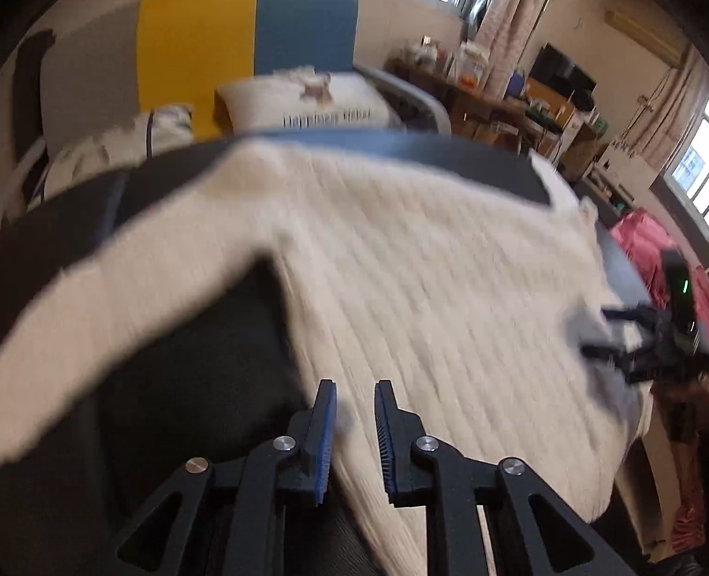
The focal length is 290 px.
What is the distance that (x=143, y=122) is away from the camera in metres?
0.466

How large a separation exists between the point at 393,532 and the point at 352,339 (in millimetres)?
118

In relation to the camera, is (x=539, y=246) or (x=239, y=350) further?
(x=539, y=246)

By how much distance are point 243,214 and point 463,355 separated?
0.201m

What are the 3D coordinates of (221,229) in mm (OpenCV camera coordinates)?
(-105, -48, 207)

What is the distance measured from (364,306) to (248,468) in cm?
13.7

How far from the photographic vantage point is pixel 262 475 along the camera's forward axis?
0.196 ft

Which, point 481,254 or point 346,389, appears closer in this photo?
point 346,389

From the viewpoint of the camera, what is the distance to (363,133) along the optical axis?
1.225 ft

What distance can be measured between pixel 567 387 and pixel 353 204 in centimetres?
24.6

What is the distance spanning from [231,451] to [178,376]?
0.177ft

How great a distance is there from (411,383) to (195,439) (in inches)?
5.14

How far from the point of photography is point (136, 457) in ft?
0.343

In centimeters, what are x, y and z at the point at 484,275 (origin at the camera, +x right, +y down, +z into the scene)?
(11.3, -1.2, 23.1)

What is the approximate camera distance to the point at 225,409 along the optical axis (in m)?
0.136

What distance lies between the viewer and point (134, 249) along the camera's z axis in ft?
0.591

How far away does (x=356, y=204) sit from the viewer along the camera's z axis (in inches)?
9.87

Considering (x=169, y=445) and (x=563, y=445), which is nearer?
(x=169, y=445)

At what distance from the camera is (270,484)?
5.7cm

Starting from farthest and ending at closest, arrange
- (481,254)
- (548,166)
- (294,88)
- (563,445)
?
(294,88) → (548,166) → (481,254) → (563,445)

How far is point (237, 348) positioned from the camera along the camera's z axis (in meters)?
0.157

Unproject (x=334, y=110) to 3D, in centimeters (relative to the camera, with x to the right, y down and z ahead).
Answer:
(-5.4, -47.8, 66.3)

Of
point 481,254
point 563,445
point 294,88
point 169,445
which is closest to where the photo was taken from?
point 169,445
